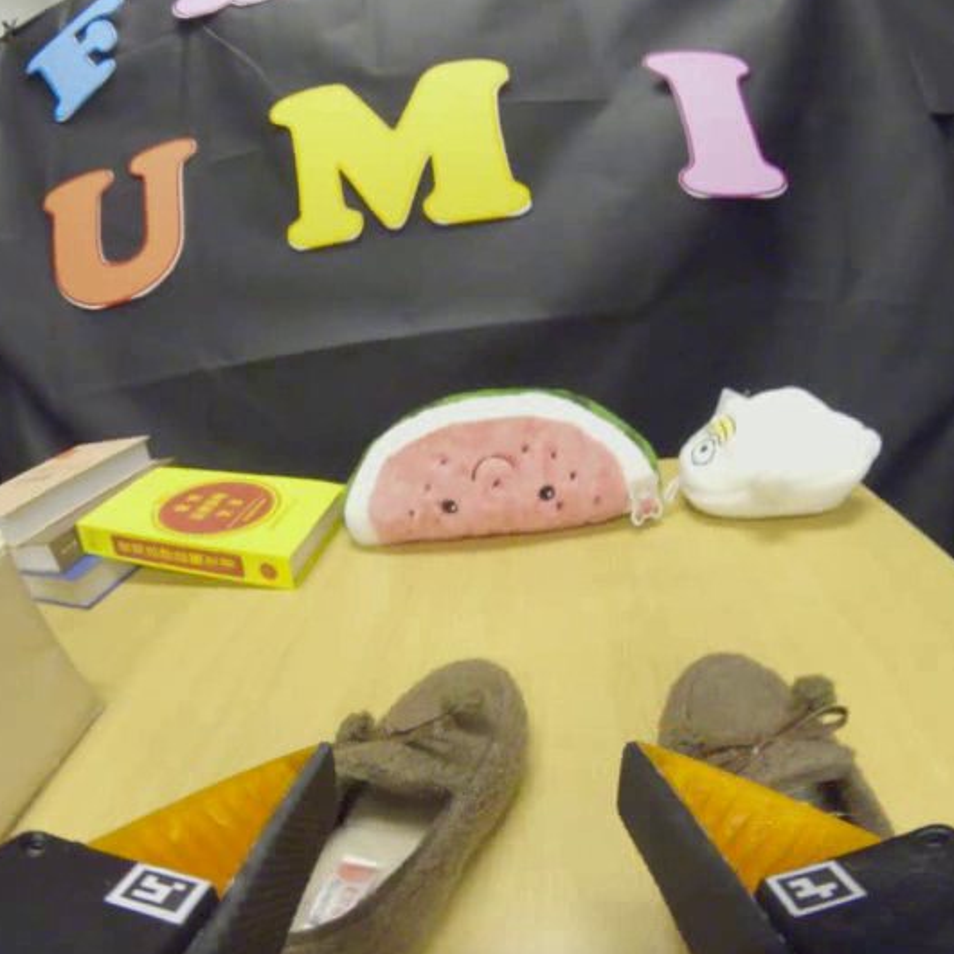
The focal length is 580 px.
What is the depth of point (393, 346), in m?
0.803
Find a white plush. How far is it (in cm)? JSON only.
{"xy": [774, 454], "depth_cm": 49.1}
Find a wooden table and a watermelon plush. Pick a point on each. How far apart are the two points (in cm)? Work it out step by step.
Wooden table: pixel (585, 611), depth ~ 43.5 cm
Watermelon plush: pixel (499, 470), depth ~ 53.9 cm
Difference in the image plane ~ 14.4 cm
Depth difference = 53.9 - 43.5 = 10.4 cm
Straight-line distance = sqrt(difference in the image plane**2 + depth difference**2) = sqrt(14.4**2 + 10.4**2) = 17.8 cm
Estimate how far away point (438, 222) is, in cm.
73.6
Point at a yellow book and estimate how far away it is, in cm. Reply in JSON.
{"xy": [211, 526], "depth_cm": 53.4}
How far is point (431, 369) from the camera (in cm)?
81.5
